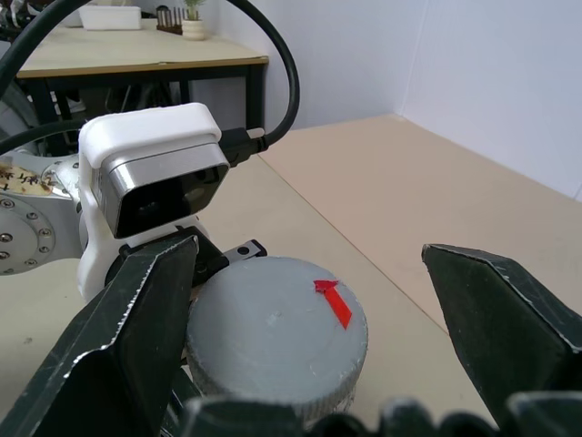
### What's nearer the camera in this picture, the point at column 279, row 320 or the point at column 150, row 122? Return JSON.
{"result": "point at column 279, row 320"}

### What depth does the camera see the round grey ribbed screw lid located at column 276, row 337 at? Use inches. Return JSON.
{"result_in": 3.5}

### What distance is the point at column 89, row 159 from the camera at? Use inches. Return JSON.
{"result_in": 4.5}

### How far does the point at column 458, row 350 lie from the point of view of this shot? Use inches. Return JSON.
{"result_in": 3.3}

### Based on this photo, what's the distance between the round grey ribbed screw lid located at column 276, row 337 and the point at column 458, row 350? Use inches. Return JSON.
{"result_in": 1.7}

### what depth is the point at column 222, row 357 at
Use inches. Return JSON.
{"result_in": 3.4}

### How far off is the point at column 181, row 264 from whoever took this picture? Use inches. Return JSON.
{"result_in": 3.4}

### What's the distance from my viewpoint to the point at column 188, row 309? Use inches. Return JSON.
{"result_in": 3.8}

